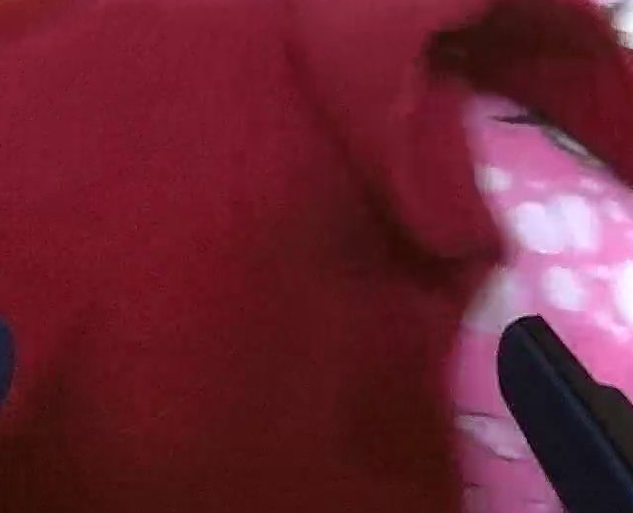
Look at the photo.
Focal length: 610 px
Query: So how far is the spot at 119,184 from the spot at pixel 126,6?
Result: Approximately 114mm
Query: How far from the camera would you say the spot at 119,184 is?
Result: Approximately 173mm
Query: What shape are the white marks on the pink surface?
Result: Rounded, blotchy spots
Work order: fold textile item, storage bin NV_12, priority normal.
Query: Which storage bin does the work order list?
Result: NV_12
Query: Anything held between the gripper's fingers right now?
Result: Nothing clearly gripped
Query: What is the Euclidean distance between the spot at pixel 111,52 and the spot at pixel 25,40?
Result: Approximately 43mm
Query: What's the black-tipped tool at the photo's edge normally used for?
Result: It's a gripper finger, used for grasping and picking up objects.
